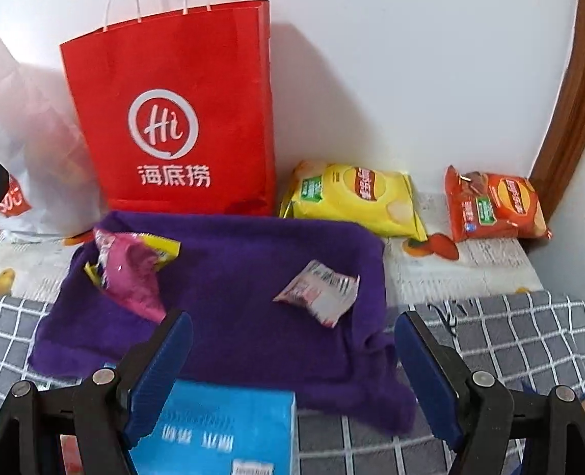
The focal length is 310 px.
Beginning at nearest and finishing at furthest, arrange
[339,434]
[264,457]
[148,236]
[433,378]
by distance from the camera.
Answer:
[433,378] → [264,457] → [339,434] → [148,236]

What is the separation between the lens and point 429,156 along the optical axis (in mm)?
436

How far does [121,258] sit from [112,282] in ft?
0.084

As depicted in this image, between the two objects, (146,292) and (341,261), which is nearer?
(146,292)

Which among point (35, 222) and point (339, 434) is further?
point (35, 222)

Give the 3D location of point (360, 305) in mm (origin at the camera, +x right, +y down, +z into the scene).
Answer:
(65, 65, 291)

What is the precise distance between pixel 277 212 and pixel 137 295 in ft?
0.689

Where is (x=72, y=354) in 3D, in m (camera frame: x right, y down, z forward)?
(-0.202, 0.109, 0.221)

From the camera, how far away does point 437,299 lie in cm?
32.3

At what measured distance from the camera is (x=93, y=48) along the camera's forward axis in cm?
22.8

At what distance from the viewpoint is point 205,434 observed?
0.562ft

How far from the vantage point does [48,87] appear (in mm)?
314

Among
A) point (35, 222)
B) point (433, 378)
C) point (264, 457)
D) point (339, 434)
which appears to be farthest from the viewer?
point (35, 222)

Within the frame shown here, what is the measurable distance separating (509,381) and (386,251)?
0.220 metres

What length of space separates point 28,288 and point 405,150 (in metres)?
0.577

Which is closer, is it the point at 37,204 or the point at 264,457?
the point at 264,457

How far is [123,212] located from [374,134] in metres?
0.361

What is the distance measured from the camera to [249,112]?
11.12 inches

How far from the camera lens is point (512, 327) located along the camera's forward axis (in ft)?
0.937

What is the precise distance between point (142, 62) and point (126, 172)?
14.4 centimetres

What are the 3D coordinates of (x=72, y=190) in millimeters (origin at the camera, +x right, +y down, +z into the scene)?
(-300, -62, 347)

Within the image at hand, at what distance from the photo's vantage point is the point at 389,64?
345 mm

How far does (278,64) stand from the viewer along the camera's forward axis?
352 mm
